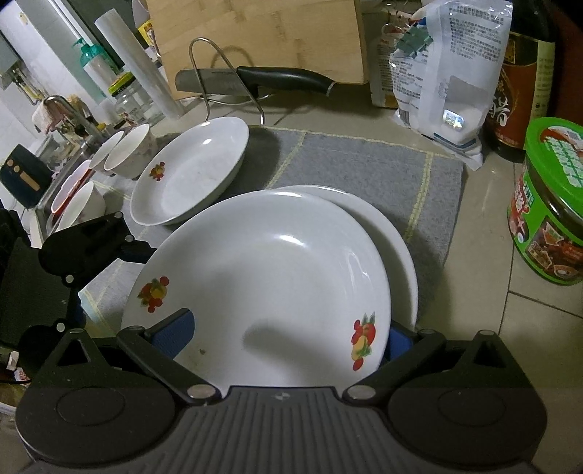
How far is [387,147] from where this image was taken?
0.778ft

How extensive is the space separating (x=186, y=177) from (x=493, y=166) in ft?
1.161

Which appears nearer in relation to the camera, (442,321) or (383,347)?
(383,347)

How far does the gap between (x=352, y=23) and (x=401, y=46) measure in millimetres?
55

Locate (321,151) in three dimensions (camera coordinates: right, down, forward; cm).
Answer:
(4.0, -10.0, 26.7)

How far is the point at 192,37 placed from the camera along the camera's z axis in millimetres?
290

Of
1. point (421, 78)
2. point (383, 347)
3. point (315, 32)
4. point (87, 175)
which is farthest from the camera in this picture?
point (87, 175)

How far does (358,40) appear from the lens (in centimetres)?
19.7

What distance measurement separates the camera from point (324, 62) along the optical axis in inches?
9.20

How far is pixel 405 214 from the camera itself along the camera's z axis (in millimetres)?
196

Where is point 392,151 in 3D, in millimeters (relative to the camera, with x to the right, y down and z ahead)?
(105, -92, 232)

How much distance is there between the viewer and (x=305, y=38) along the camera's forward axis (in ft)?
0.735

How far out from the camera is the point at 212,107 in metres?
0.449

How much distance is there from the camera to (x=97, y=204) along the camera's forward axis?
1.215 feet

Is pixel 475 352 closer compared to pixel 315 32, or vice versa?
pixel 475 352

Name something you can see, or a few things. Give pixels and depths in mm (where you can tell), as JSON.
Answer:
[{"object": "fruit-patterned plate", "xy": [266, 277], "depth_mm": 177}, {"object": "green tin", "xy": [550, 204]}, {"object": "black-handled knife", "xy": [277, 78], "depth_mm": 256}, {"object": "grey mat", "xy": [364, 171], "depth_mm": 233}, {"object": "white packet", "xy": [448, 77], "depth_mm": 157}, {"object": "wire rack", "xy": [219, 73]}]

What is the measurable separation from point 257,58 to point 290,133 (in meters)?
0.108

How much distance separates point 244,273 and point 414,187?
6.07 inches
